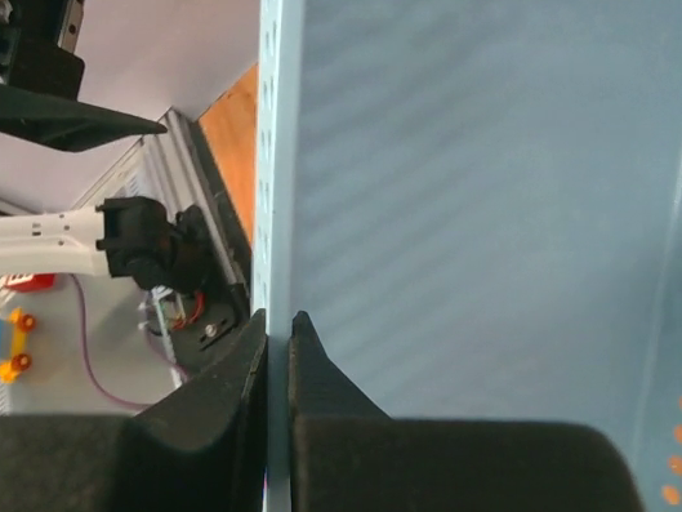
**Distance of the spot at pixel (518, 197) from the lens? Answer in mm. A rough figure will do.**
221 millimetres

**In terms of distance from the camera, does the spot at pixel (329, 248) exceed the spot at pixel (613, 415)? Return a boolean.**
false

**Which is closer to where the photo was taken from, the spot at pixel (319, 155) or the spot at pixel (622, 204)?**
the spot at pixel (319, 155)

**The spot at pixel (392, 159) to the spot at pixel (319, 155), how far? Answer in mm. A rough figure will do.**
28 millimetres

